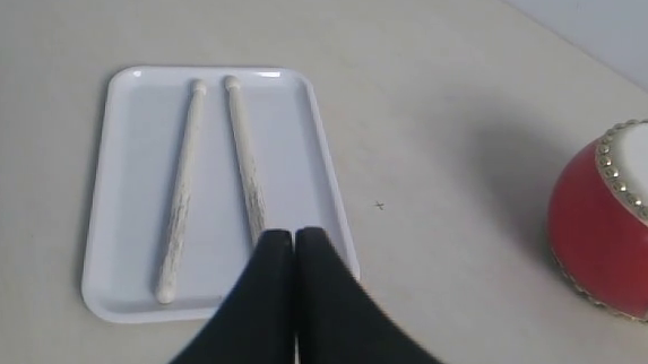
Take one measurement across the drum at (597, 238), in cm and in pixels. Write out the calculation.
Real size ≈ 12.2 cm
Edges: (597, 138), (597, 304)
Apparent size = 304 - 138 = 166 px
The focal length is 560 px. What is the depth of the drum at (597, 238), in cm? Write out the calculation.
Distance from the camera = focal length × real size / apparent size = 560 × 12.2 / 166 = 41.2 cm
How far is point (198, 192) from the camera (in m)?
0.454
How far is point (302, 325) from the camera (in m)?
0.096
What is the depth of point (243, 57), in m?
0.589
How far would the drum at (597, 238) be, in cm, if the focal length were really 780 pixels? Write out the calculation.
Distance from the camera = focal length × real size / apparent size = 780 × 12.2 / 166 = 57.3 cm
